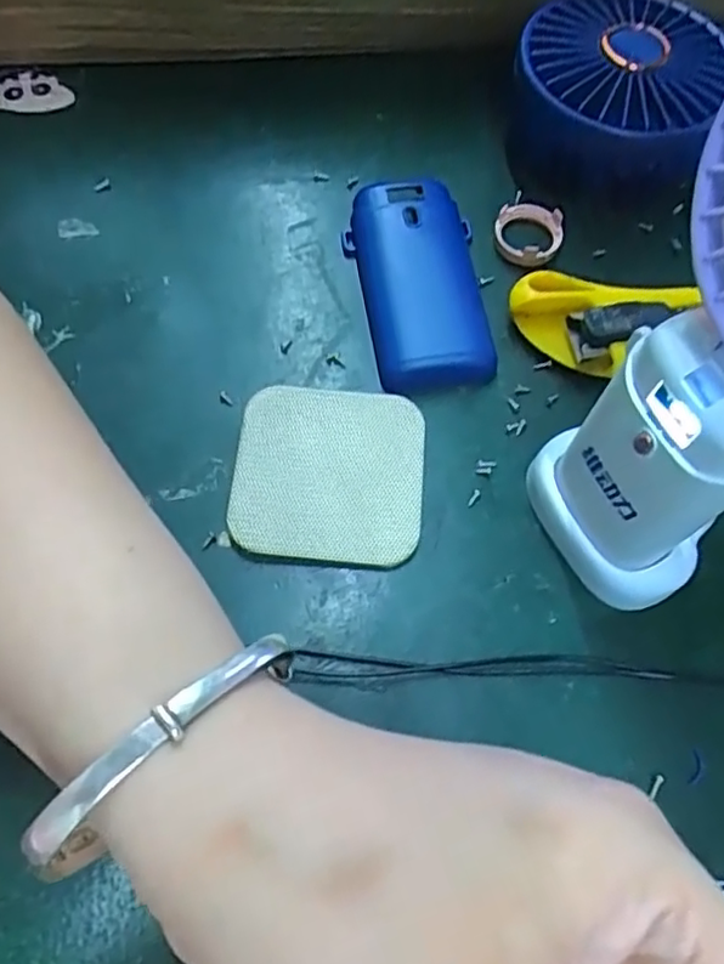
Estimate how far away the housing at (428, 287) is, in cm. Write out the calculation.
Endpoints: (393, 181), (435, 389)
True size: about 8.3 cm
Size in the image = sqrt((435 - 393)^2 + (389 - 181)^2) = 212 px
Focal length: about 730 px
Depth = focal length * true size / size in the image = 730 * 8.3 / 212 = 28.6 cm
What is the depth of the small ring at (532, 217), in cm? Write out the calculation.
Endpoints: (494, 235), (564, 235)
True size: about 2.9 cm
Size in the image = 564 - 494 = 70 px
Depth = focal length * true size / size in the image = 730 * 2.9 / 70 = 30.2 cm
